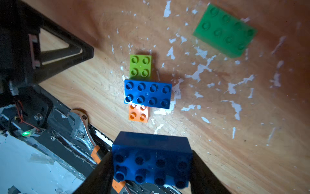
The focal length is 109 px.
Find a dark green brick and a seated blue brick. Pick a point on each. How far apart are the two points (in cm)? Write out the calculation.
Dark green brick: pixel (224, 31), depth ~ 13.1 cm
Seated blue brick: pixel (147, 94), depth ~ 14.2 cm
Offset in the image plane ~ 11.8 cm
Depth offset = 14.2 - 13.1 = 1.1 cm
Total distance = sqrt(offset in the image plane**2 + depth offset**2) = sqrt(11.8**2 + 1.1**2) = 11.9 cm
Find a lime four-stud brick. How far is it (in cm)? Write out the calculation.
Position in the image: (140, 66)
Edge pixels: (130, 66), (151, 67)
Size in the image = sqrt((151 - 130)**2 + (67 - 66)**2) = 21 px
Real size ~ 3.1 cm
Depth = focal length * real size / size in the image = 109 * 3.1 / 21 = 16.1 cm
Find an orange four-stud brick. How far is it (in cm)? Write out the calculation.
Position in the image: (139, 114)
Edge pixels: (128, 111), (149, 114)
Size in the image = sqrt((149 - 128)**2 + (114 - 111)**2) = 21 px
Real size ~ 3.4 cm
Depth = focal length * real size / size in the image = 109 * 3.4 / 21 = 17.6 cm
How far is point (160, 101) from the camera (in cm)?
14.0
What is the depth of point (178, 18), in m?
0.155
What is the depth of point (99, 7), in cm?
17.1
